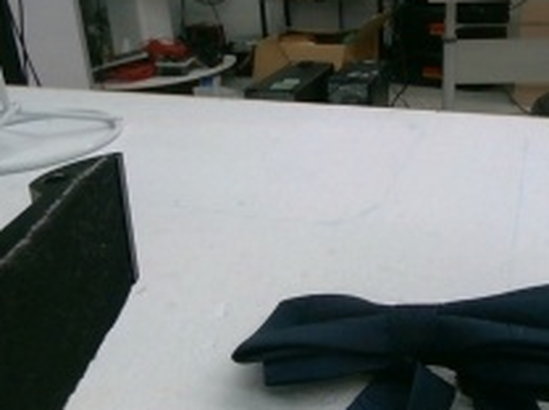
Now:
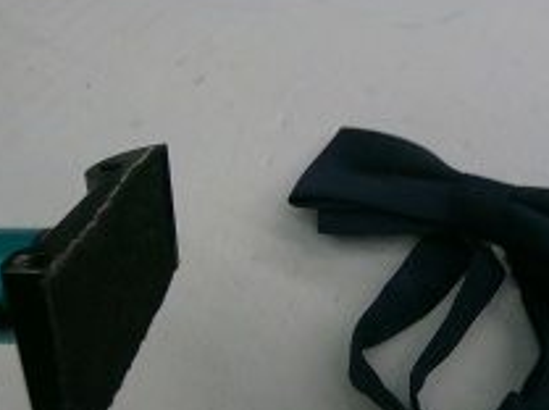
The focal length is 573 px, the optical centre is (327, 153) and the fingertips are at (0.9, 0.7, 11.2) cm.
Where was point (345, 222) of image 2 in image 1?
[291, 369]
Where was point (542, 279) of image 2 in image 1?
[487, 378]
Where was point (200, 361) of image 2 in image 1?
out of view
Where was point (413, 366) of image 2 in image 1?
out of view
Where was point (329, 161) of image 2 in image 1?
[271, 324]
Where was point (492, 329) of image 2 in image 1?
out of view
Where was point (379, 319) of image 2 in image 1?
out of view
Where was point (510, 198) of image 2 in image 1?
[440, 313]
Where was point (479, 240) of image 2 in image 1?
[423, 363]
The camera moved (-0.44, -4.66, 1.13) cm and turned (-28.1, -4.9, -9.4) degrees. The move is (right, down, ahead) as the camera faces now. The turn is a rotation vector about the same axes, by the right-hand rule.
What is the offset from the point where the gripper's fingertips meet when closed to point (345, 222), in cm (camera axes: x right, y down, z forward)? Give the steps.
In image 1: (291, 369)
Lens distortion: small
Without the rotation = (291, 369) rotated by (28.1, 4.9, 9.4) degrees = (331, 75)
Parallax in y = 75 − 222 = -147 px
Pixels from centre = 75 − 153 = -78 px
Depth = (focal length × move down − pixels from centre × move ahead) ÷ parallax = (573 × (-4.66) − (-78) × 1.13) ÷ (-147) = (-2670.18 − (-88.14)) ÷ (-147) = -2582.04 ÷ (-147) = 17.6 cm
Right of the camera = (x − centre x) × depth ÷ focal length = (345 − 327) × 17.6 ÷ 573 = 0.6 cm
Down from the camera = (y − centre y) × depth ÷ focal length = (222 − 153) × 17.6 ÷ 573 = 2.1 cm
From the fingertips = (right, down, depth) − fingertips = (0.6, 2.1, 17.6) − (0.9, 0.7, 11.2) = (-0.3, 1.4, 6.4) cm
Between the fingers? no
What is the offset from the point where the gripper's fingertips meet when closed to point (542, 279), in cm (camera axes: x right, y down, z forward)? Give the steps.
In image 1: (487, 378)
Lens distortion: small
Without the rotation = (487, 378) rotated by (28.1, 4.9, 9.4) degrees = (513, 115)
Parallax in y = 115 − 279 = -164 px
Pixels from centre = 115 − 153 = -38 px
Depth = (focal length × move down − pixels from centre × move ahead) ÷ parallax = (573 × (-4.66) − (-38) × 1.13) ÷ (-164) = (-2670.18 − (-42.94)) ÷ (-164) = -2627.24 ÷ (-164) = 16.0 cm
Right of the camera = (x − centre x) × depth ÷ focal length = (542 − 327) × 16.0 ÷ 573 = 6.0 cm
Down from the camera = (y − centre y) × depth ÷ focal length = (279 − 153) × 16.0 ÷ 573 = 3.5 cm
From the fingertips = (right, down, depth) − fingertips = (6.0, 3.5, 16.0) − (0.9, 0.7, 11.2) = (5.1, 2.8, 4.8) cm
Between the fingers? no
